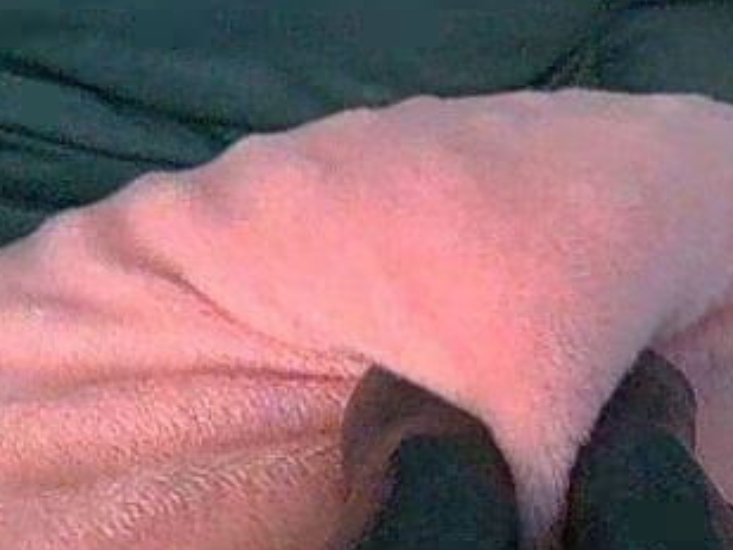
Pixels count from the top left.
<question>Point (10, 503) — depth in cm?</question>
<answer>10.3 centimeters</answer>
<question>I need to know which is nearer the camera, point (205, 29) or point (8, 361).</question>
<answer>Point (8, 361)</answer>
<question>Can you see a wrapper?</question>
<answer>No</answer>
<question>Give me the range from the camera to the pink cover located at (463, 280). Measure in cm.</question>
<answer>9.1 centimeters</answer>
